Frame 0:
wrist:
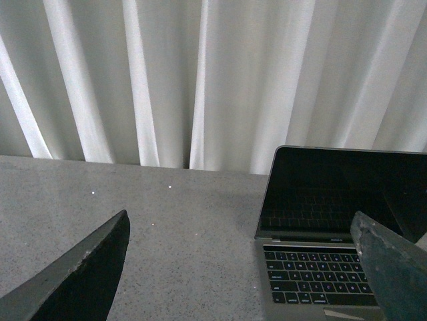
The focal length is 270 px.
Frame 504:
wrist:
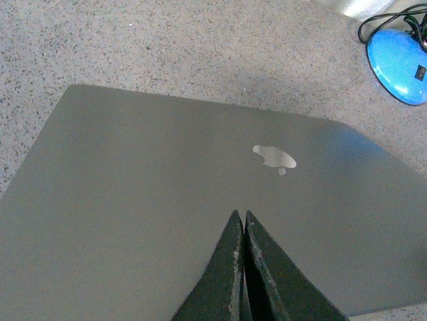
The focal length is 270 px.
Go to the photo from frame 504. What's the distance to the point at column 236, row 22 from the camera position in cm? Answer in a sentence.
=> The point at column 236, row 22 sits about 34 cm away.
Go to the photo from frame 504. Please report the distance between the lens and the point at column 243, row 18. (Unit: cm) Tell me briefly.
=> 34 cm or so.
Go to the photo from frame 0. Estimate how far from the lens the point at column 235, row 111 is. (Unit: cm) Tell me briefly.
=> About 63 cm.
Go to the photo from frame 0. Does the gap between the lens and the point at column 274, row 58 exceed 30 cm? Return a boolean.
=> True
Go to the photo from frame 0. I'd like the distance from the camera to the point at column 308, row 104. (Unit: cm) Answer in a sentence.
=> It's roughly 57 cm from the lens.
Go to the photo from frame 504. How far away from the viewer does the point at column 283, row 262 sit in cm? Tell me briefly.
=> Depth: 7 cm.
